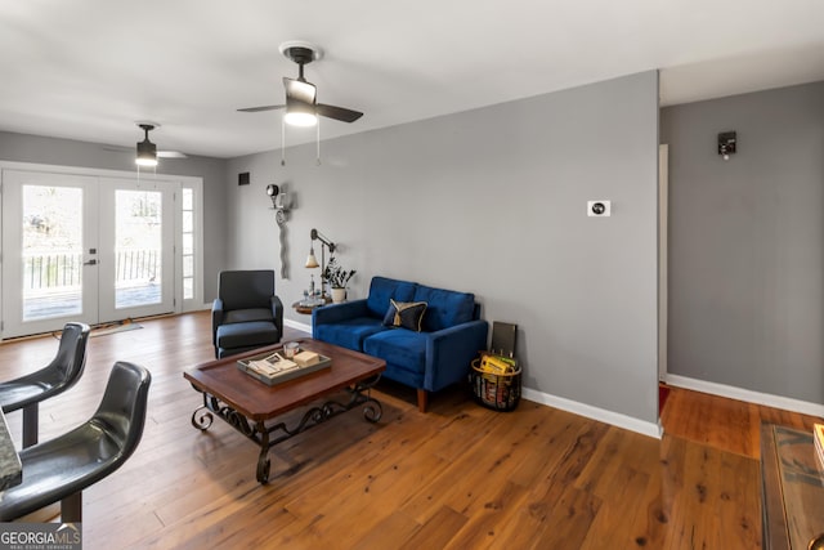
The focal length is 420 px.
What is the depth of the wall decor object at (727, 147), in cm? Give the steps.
Opposite edges: (727, 131), (727, 160)
True size ≈ 23.1 cm
Size in pixels = 160 - 131 = 29 px
Depth = focal length * true size / size in pixels = 420 * 23.1 / 29 = 334.6 cm
